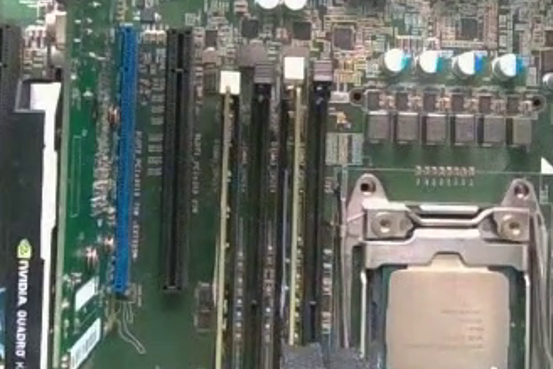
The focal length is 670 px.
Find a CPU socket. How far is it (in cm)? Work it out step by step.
Pixel: (444, 322)
Endpoints: (343, 304), (548, 299)
Size in pixels = sqrt((548 - 343)^2 + (304 - 299)^2) = 205 px
Actual size ≈ 7.3 cm
Depth = focal length * actual size / size in pixels = 670 * 7.3 / 205 = 23.9 cm
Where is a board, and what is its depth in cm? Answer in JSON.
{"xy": [418, 10], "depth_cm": 24.4}
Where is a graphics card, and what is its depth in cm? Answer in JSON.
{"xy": [27, 265], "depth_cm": 16.5}
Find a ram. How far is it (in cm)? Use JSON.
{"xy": [299, 231], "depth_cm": 23.6}
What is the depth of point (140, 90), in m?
0.238
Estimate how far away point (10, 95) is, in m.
0.230
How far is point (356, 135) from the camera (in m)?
0.241
